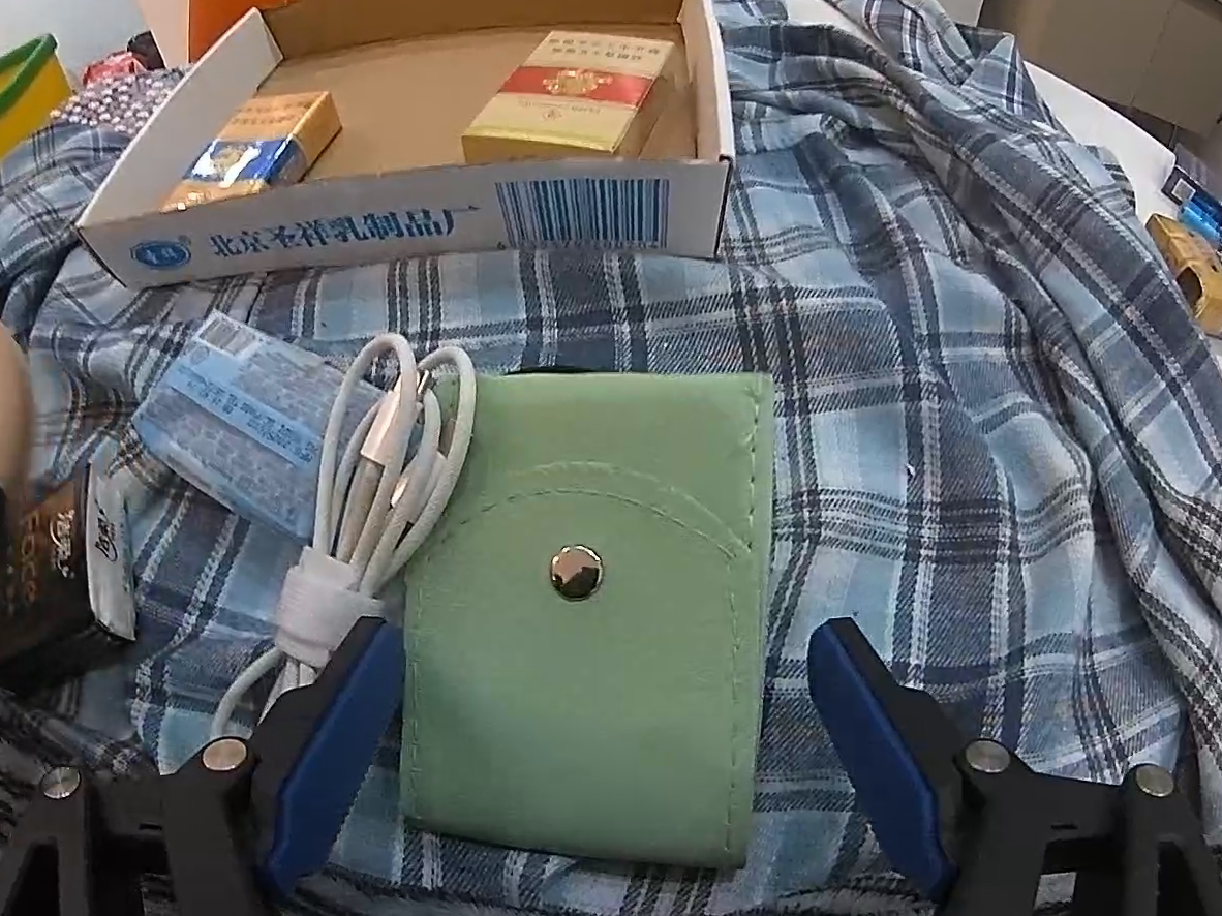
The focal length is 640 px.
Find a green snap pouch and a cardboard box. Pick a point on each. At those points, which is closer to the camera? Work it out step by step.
Green snap pouch: at (586, 590), depth ~ 11.5 cm
Cardboard box: at (408, 54), depth ~ 26.7 cm
Depths: 11.5 < 26.7
Answer: green snap pouch
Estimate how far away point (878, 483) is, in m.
0.15
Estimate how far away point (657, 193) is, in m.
0.17
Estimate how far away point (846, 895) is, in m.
0.09
